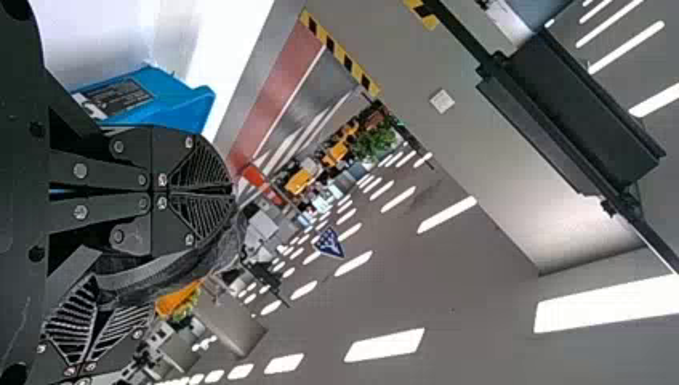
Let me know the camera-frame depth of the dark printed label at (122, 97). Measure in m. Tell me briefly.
It's 0.36 m away.
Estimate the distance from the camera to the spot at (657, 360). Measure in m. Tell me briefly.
Approximately 1.61 m.
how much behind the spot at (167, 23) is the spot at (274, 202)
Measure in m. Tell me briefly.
9.01 m more distance.
